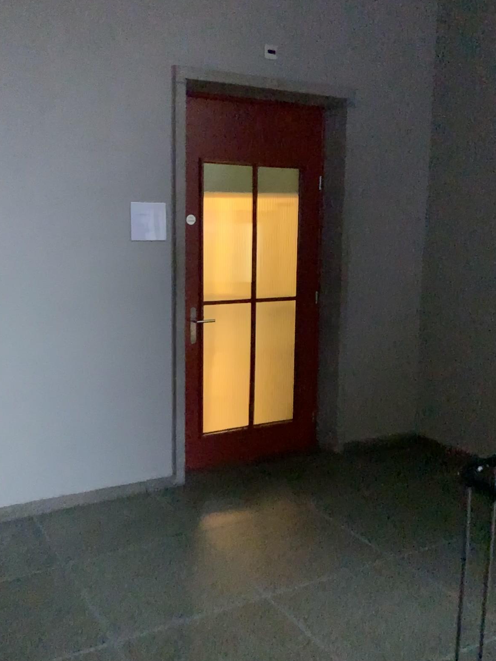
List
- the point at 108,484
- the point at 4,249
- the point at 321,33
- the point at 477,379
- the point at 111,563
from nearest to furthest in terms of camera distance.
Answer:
the point at 111,563
the point at 4,249
the point at 108,484
the point at 321,33
the point at 477,379

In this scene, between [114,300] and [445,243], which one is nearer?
[114,300]

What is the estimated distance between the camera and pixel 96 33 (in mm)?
3509

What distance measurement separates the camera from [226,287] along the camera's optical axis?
4.32m

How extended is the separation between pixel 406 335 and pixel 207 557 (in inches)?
94.9

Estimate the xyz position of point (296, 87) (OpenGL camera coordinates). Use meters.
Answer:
(0.30, 1.50, -4.19)

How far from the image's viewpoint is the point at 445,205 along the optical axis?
4.71 metres

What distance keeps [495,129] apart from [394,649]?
3172mm

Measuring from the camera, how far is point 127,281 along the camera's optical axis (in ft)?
12.4

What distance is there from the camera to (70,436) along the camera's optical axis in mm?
3743

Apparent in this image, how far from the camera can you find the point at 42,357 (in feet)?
11.8

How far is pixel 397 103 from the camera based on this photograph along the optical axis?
4.61 meters

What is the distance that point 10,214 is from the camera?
11.2 feet

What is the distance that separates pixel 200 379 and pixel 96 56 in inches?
78.3

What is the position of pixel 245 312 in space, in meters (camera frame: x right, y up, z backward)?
(-0.02, 0.11, -4.42)

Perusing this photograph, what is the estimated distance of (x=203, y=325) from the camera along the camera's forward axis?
428 cm

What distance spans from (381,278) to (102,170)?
213 centimetres

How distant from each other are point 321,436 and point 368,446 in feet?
1.34

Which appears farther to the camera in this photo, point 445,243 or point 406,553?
point 445,243

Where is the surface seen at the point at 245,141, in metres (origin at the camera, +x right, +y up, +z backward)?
(-0.02, 1.19, -4.26)

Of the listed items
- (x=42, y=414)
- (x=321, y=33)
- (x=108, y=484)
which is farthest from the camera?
(x=321, y=33)

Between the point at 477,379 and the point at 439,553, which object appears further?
the point at 477,379

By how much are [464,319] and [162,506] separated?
2.37m
